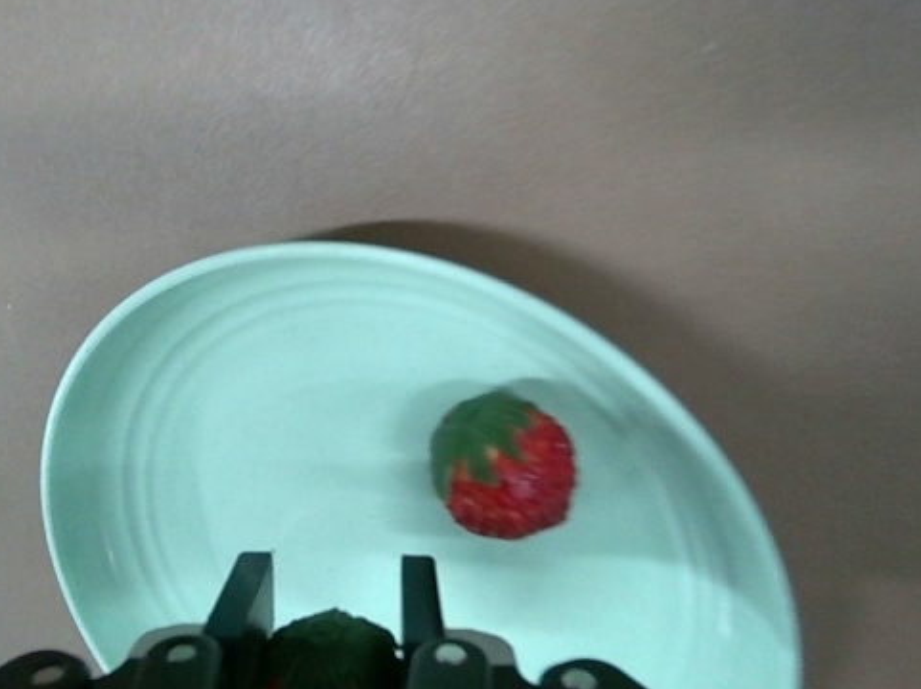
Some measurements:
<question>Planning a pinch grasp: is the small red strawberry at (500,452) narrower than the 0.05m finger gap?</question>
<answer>Yes.</answer>
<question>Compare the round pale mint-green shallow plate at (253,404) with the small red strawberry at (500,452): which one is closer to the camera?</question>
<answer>The small red strawberry.</answer>
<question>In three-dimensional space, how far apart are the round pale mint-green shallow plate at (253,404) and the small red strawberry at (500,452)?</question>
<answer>3.0in.</answer>
